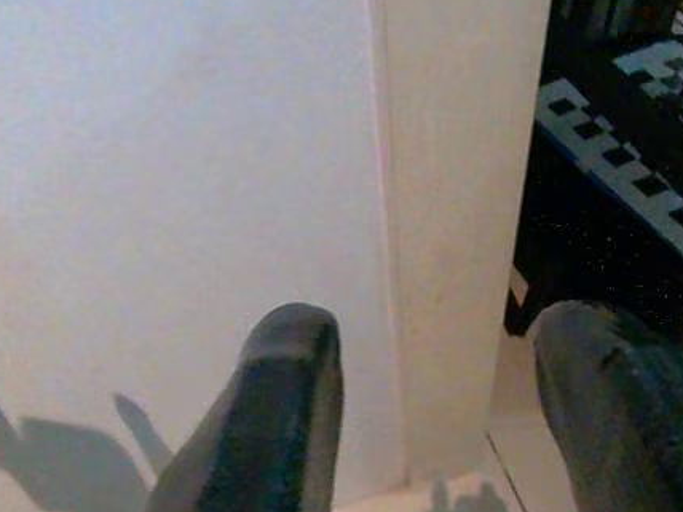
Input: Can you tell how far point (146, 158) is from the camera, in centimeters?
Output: 35.9
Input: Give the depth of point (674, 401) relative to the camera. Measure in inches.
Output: 2.6
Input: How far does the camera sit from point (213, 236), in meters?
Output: 0.410
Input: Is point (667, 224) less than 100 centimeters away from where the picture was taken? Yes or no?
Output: Yes.
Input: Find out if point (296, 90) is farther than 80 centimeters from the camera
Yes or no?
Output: No.
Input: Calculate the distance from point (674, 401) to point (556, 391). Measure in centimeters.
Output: 2.8
